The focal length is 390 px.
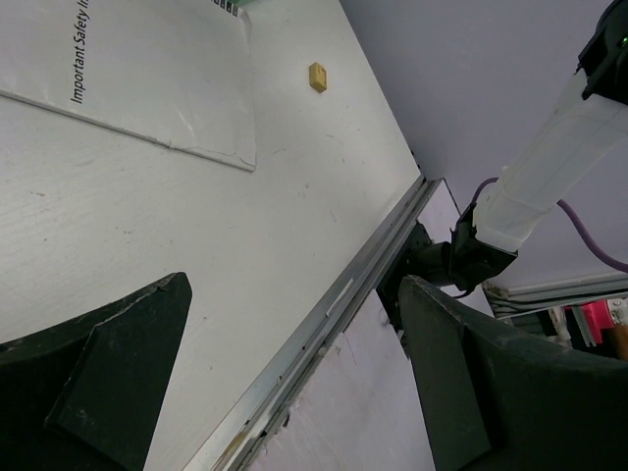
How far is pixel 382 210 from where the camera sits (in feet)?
1.856

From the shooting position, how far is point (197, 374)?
28.4cm

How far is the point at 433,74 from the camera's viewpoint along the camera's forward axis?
69.2cm

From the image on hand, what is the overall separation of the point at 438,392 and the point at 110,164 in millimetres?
262

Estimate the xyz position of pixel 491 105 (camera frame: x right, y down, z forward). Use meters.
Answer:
(0.326, -0.237, 0.675)

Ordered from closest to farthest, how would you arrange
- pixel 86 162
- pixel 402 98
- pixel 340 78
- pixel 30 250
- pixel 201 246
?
pixel 30 250 < pixel 86 162 < pixel 201 246 < pixel 340 78 < pixel 402 98

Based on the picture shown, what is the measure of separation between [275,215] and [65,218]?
0.630 feet

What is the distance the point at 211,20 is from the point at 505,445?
417 millimetres

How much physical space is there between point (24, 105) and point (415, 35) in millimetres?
633

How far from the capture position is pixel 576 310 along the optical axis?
1327 mm

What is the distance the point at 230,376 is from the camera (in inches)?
11.97

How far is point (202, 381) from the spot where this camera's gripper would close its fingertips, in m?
0.178

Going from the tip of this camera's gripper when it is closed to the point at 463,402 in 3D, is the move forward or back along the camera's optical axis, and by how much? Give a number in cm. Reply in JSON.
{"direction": "back", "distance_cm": 6.1}

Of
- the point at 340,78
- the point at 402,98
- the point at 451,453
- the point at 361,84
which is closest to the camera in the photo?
the point at 451,453

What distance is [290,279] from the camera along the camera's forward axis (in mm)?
384

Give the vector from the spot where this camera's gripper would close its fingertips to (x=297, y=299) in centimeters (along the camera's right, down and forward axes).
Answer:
(-0.3, 4.3, 23.5)

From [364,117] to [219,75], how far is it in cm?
28.9

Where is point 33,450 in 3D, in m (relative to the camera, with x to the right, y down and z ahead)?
(-0.051, 0.039, 0.071)

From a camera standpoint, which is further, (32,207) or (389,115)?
(389,115)

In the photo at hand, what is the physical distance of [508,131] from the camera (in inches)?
26.95

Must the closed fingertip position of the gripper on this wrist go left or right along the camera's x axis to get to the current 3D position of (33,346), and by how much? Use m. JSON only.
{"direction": "left", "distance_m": 0.050}

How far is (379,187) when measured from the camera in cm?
57.5

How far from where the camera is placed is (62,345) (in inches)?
3.10

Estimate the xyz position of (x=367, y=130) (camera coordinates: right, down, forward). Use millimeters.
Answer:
(94, -169, 595)

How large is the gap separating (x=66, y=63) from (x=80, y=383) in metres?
0.267

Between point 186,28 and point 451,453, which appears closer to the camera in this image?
point 451,453

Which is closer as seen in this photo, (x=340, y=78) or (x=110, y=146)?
(x=110, y=146)
